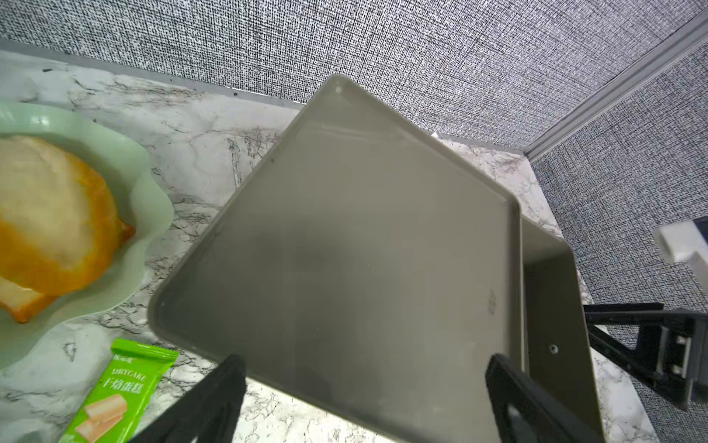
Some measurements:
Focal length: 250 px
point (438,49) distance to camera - 45.5 centimeters.
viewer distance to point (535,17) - 43.3 centimeters.
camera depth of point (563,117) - 66.6 centimeters.
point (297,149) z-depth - 16.1 centimeters.
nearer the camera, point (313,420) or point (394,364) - Point (394,364).
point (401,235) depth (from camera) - 17.3 centimeters.
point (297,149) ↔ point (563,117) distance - 80.9 centimeters.
